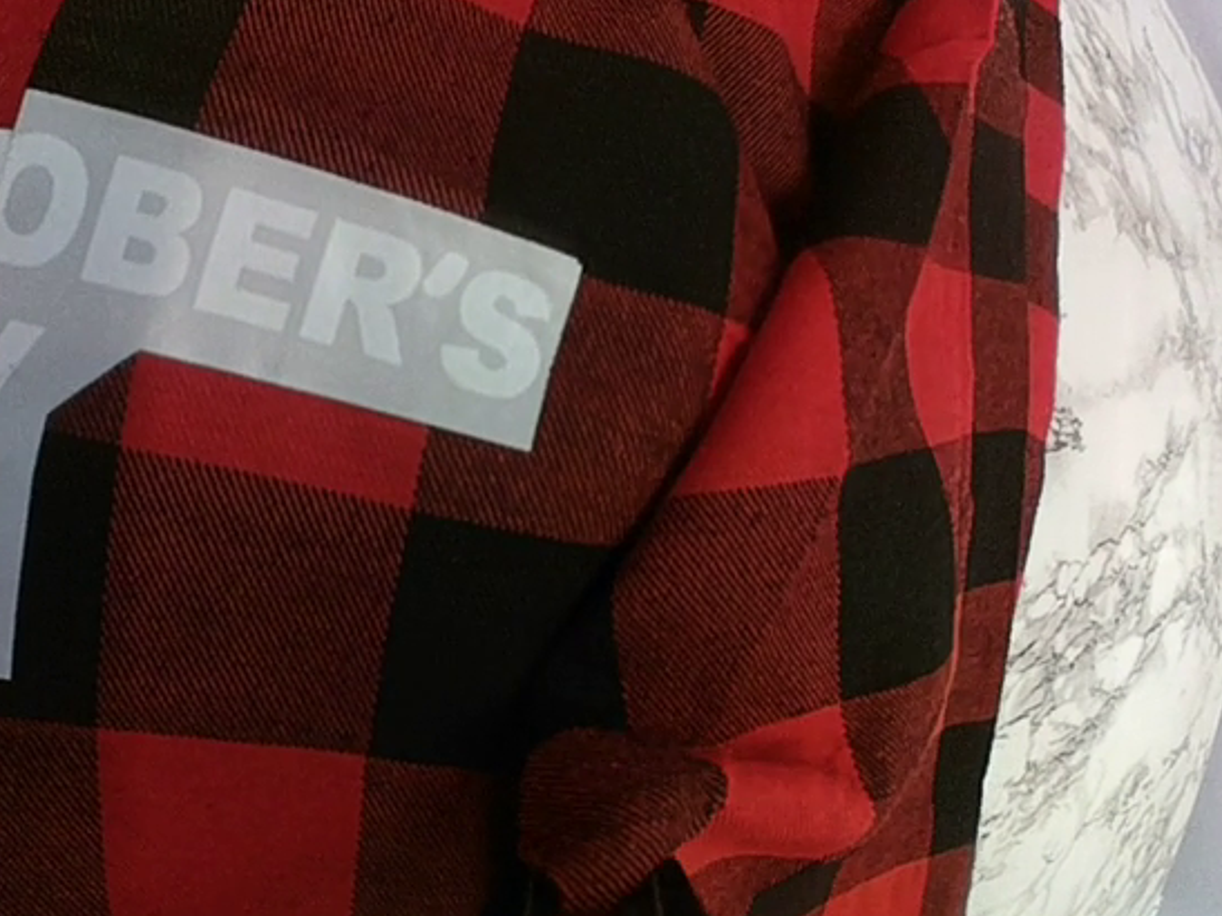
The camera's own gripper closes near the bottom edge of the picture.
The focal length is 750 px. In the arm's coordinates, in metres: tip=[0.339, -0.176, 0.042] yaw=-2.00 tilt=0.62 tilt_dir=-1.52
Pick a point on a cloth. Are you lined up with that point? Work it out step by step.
Cloth: at (383, 718)
Where the gripper would land if lowered straight down: (520, 819)
Gap right in the picture ≈ -0.019 m
Gap up in the picture ≈ 0.022 m
Picture right, in the arm's axes = (cos(yaw), sin(yaw)) = (cos(-2.00), sin(-2.00)) = (-0.416, -0.909)
Picture up, in the arm's axes = (-sin(yaw), cos(yaw)) = (0.909, -0.416)
Move = gap right · picture right + gap up · picture up = -0.019 · (-0.416, -0.909) + 0.022 · (0.909, -0.416) = (0.028, 0.008) m
Goal = tip + move = (0.339, -0.176) + (0.028, 0.008) = (0.367, -0.168) m
Distance to move = √(0.028² + 0.008²) = 0.029 m
Lined up (within 0.02 m)? 0.029 ≥ 0.02, so no
